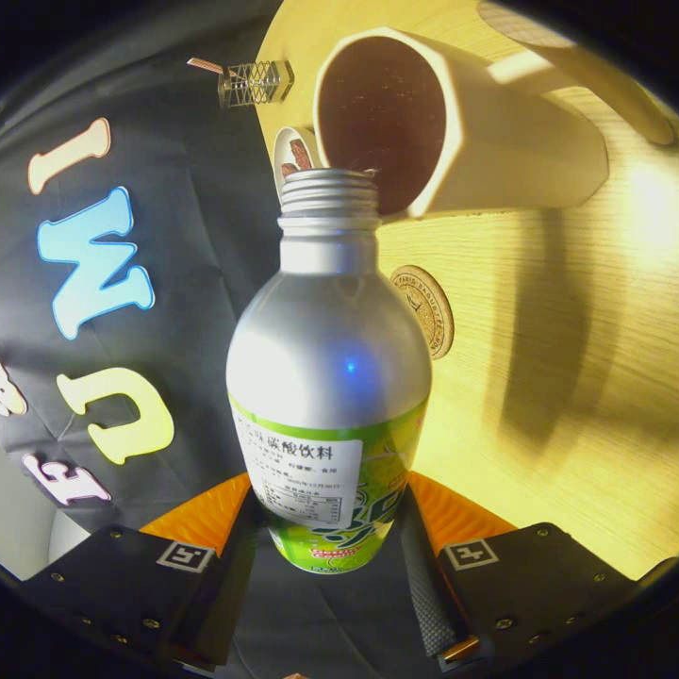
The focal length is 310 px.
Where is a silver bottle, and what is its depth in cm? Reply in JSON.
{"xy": [330, 358], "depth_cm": 7.3}
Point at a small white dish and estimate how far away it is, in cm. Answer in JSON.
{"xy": [292, 151], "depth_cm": 36.1}
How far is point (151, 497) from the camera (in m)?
0.748
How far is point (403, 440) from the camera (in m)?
0.088
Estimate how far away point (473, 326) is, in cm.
23.1
